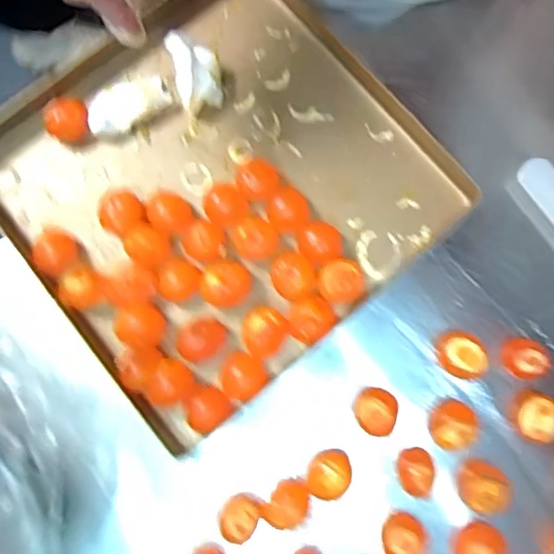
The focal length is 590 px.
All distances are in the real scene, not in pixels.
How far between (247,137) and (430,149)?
143 millimetres

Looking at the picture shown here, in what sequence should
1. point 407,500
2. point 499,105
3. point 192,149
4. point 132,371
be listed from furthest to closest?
point 499,105, point 407,500, point 192,149, point 132,371

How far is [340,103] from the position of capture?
450 millimetres

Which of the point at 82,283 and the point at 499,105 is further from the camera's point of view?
the point at 499,105

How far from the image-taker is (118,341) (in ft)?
1.39

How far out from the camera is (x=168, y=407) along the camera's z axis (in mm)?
420

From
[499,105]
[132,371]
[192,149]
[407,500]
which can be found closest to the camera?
[132,371]

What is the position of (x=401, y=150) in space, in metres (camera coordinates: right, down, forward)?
(0.098, -0.101, 0.438)

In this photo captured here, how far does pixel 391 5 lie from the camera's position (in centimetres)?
47.7

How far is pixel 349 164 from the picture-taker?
1.457 ft

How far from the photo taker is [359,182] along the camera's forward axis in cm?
44.1

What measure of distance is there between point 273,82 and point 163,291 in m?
0.18

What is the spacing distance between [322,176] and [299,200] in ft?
0.10

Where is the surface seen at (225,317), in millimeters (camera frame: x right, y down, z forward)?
(-35, 24, 434)

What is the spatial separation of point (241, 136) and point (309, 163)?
58mm

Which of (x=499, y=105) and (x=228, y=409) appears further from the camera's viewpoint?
(x=499, y=105)

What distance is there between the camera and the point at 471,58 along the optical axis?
36.99 inches

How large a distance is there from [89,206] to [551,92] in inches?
31.68

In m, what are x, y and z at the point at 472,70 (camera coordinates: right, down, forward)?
(0.338, -0.362, 0.947)

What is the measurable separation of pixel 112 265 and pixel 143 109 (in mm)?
120

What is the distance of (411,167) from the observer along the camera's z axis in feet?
1.43

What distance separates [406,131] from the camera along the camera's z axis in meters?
0.44

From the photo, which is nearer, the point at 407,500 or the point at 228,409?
the point at 228,409
